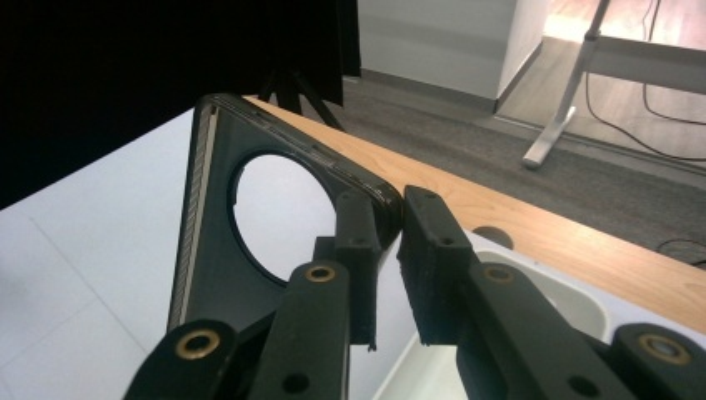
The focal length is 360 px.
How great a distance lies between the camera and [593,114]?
64.76 inches

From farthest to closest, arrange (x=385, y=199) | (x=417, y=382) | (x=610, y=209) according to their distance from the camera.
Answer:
(x=610, y=209) > (x=417, y=382) > (x=385, y=199)

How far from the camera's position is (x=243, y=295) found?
143mm

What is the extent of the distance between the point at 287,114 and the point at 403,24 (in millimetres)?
1297

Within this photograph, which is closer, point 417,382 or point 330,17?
point 417,382

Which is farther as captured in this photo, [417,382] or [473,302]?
[417,382]

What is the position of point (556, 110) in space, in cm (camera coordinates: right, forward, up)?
(88.1, 155.0, 38.2)

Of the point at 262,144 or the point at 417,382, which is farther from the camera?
the point at 417,382

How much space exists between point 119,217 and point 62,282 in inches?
3.87

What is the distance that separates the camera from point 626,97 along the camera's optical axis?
173.2 centimetres

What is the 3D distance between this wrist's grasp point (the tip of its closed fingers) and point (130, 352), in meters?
0.339

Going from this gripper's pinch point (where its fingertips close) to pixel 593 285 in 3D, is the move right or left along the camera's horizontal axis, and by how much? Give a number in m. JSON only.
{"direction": "right", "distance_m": 0.239}

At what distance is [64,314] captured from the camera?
0.370 m

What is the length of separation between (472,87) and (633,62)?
604 mm

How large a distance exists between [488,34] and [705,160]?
3.159 feet

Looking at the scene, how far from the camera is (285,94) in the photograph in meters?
1.671

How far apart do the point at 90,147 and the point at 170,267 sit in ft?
2.972

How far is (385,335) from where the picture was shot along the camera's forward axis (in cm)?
32.9

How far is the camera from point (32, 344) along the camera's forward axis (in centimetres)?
35.0

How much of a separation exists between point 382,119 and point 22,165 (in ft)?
4.339

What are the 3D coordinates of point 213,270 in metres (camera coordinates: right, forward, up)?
(-0.055, 0.143, -0.028)

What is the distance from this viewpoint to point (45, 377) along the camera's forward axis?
32.5 cm

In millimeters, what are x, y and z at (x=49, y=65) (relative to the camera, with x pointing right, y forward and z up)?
(-775, 919, 341)

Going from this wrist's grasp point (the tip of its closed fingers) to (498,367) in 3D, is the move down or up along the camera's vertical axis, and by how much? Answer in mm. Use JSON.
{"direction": "down", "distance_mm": 19}

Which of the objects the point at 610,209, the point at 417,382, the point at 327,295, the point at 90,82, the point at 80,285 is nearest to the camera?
the point at 327,295

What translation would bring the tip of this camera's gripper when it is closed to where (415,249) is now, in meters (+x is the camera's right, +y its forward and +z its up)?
(0.006, -0.025, -0.005)

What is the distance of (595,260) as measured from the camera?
15.38 inches
